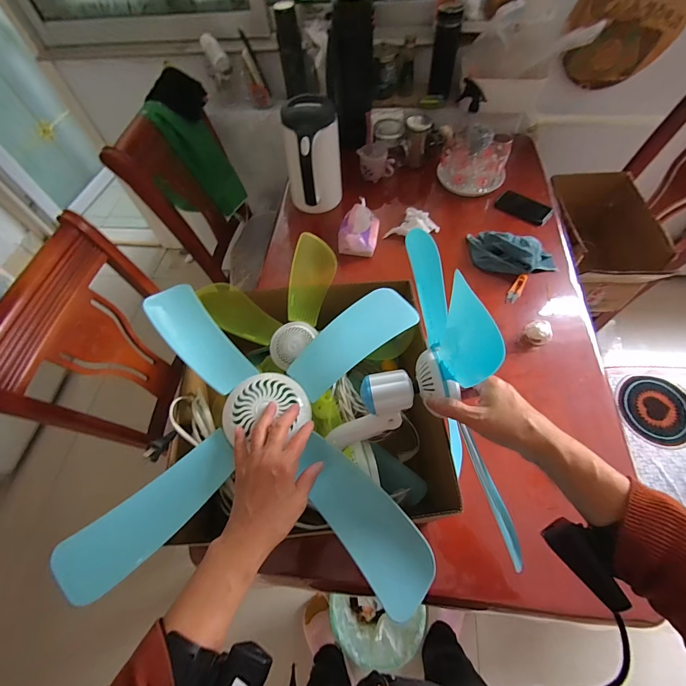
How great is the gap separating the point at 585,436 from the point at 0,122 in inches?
100.77

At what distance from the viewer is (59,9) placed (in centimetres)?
107.5

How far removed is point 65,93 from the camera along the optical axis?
1.231 m

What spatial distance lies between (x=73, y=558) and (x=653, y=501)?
0.552 m

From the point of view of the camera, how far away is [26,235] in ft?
5.934

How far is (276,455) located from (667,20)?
1.477 m

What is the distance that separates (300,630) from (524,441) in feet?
3.589

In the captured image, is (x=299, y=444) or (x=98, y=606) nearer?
(x=299, y=444)

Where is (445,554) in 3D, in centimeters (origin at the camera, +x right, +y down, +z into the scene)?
(17.5, 36.3, 59.0)

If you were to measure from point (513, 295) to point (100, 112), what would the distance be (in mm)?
1603

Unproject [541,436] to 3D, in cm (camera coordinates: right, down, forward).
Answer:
(18.4, 8.7, 31.8)

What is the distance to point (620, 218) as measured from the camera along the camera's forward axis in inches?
39.63

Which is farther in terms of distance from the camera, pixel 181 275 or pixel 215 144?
pixel 181 275

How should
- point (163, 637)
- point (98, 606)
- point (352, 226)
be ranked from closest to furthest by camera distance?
point (163, 637) → point (352, 226) → point (98, 606)

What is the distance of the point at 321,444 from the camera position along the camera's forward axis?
43.5 cm

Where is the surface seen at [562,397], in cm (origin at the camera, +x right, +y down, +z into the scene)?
(42.1, 10.5, 66.1)

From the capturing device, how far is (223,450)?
17.32 inches

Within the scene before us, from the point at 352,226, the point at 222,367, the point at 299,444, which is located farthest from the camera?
the point at 352,226

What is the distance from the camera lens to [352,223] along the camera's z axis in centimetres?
84.4

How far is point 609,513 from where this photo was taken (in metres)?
0.289

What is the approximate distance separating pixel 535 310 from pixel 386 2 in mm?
1017

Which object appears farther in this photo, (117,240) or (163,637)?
(117,240)

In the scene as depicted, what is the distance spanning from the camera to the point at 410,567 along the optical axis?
0.382m
